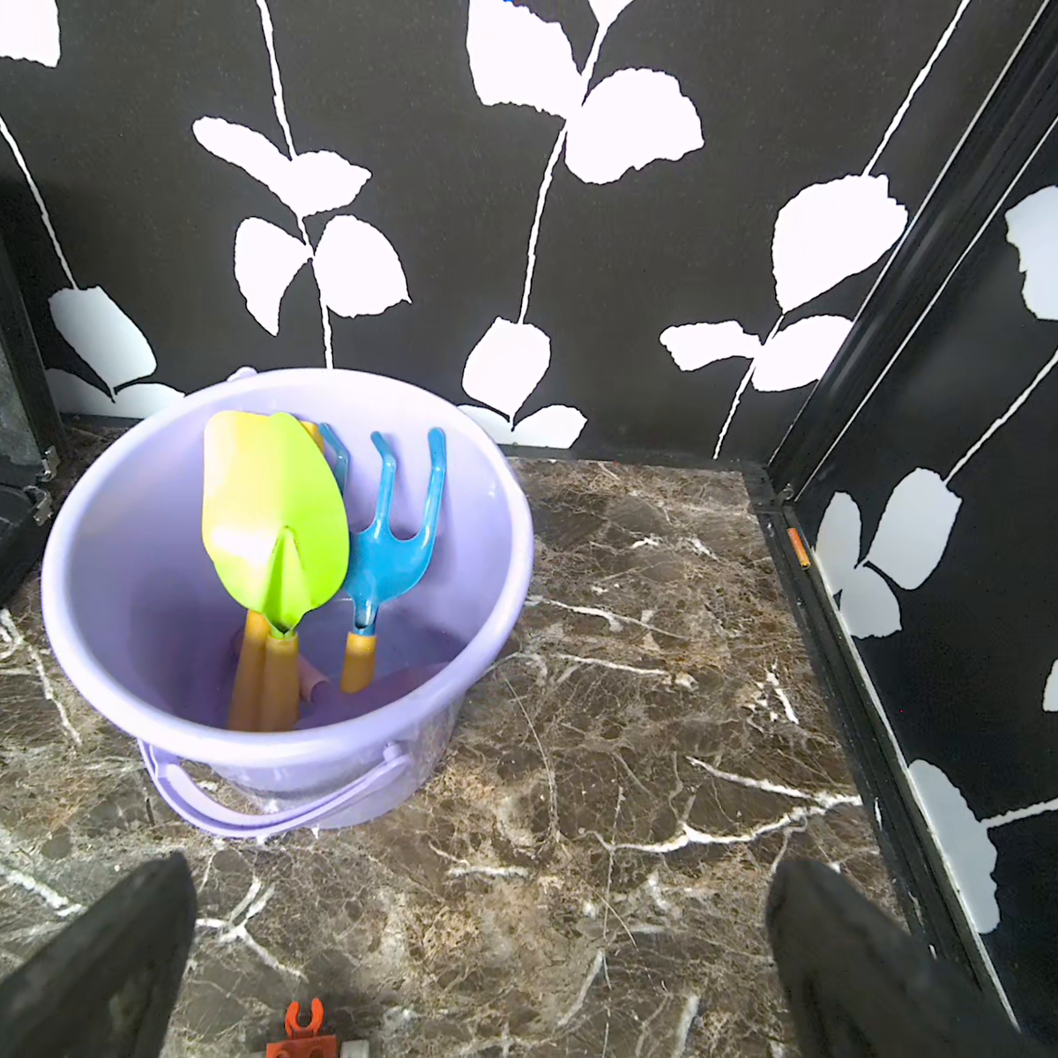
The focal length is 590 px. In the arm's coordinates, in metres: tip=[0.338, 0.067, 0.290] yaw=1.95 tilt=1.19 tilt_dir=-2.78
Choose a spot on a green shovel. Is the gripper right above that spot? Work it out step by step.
Green shovel: at (278, 540)
Spot straight below the gripper: (444, 1035)
Offset right in the picture ≈ -0.099 m
Offset up in the picture ≈ 0.184 m
Picture right, in the arm's axes = (cos(yaw), sin(yaw)) = (cos(1.95), sin(1.95)) = (-0.370, 0.929)
Picture up, in the arm's axes = (-sin(yaw), cos(yaw)) = (-0.929, -0.370)
Move = offset right * picture right + offset up * picture up = -0.099 * (-0.370, 0.929) + 0.184 * (-0.929, -0.370) = (-0.134, -0.160) m
New position = tip + move = (0.338, 0.067) + (-0.134, -0.160) = (0.204, -0.093) m
Length of the move = sqrt((-0.134)^2 + (-0.160)^2) = 0.209 m
Lined up (within 0.02 m)? 0.209 >= 0.02, so no
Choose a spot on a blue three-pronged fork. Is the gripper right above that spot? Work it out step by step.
Blue three-pronged fork: at (392, 549)
Spot straight below the gripper: (444, 1035)
Offset right in the picture ≈ -0.041 m
Offset up in the picture ≈ 0.202 m
Picture right, in the arm's axes = (cos(yaw), sin(yaw)) = (cos(1.95), sin(1.95)) = (-0.370, 0.929)
Picture up, in the arm's axes = (-sin(yaw), cos(yaw)) = (-0.929, -0.370)
Move = offset right * picture right + offset up * picture up = -0.041 * (-0.370, 0.929) + 0.202 * (-0.929, -0.370) = (-0.172, -0.113) m
New position = tip + move = (0.338, 0.067) + (-0.172, -0.113) = (0.166, -0.046) m
Length of the move = sqrt((-0.172)^2 + (-0.113)^2) = 0.206 m
Lined up (within 0.02 m)? 0.206 >= 0.02, so no
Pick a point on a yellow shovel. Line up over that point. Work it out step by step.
Yellow shovel: at (232, 439)
Spot straight below the gripper: (444, 1035)
Offset right in the picture ≈ -0.127 m
Offset up in the picture ≈ 0.223 m
Picture right, in the arm's axes = (cos(yaw), sin(yaw)) = (cos(1.95), sin(1.95)) = (-0.370, 0.929)
Picture up, in the arm's axes = (-sin(yaw), cos(yaw)) = (-0.929, -0.370)
Move = offset right * picture right + offset up * picture up = -0.127 * (-0.370, 0.929) + 0.223 * (-0.929, -0.370) = (-0.160, -0.200) m
New position = tip + move = (0.338, 0.067) + (-0.160, -0.200) = (0.178, -0.133) m
Length of the move = sqrt((-0.160)^2 + (-0.200)^2) = 0.256 m
Already lined up (within 0.02 m)? 0.256 >= 0.02, so no
